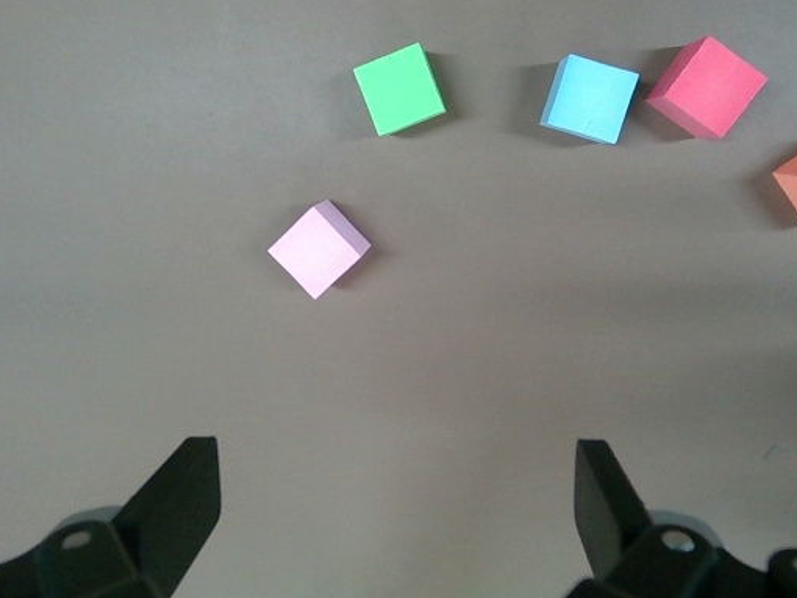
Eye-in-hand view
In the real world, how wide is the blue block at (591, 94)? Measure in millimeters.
65 mm
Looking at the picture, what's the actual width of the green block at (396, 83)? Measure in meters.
0.06 m
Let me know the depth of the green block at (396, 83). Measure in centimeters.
51 cm
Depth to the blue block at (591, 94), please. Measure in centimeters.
50 cm
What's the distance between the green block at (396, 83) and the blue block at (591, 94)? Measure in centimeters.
16 cm
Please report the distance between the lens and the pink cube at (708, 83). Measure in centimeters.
50 cm
